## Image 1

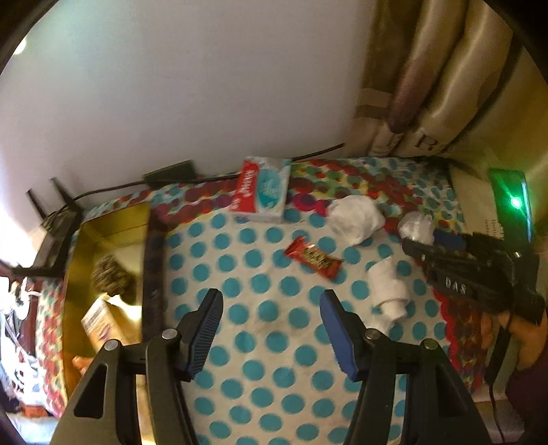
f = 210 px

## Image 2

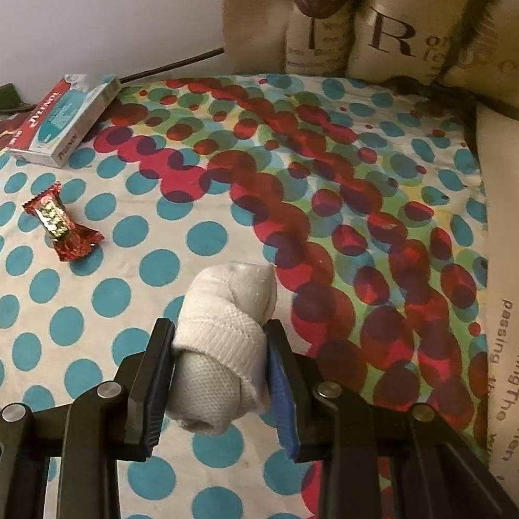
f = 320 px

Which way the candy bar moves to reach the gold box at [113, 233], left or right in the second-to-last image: left.
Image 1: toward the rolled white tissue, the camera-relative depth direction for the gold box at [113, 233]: closer
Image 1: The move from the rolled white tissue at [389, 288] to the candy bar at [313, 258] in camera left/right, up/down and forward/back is 7 centimeters to the left, 3 centimeters up and 4 centimeters forward.
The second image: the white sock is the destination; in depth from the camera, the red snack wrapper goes closer
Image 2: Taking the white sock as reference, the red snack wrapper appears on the left side in the photo.
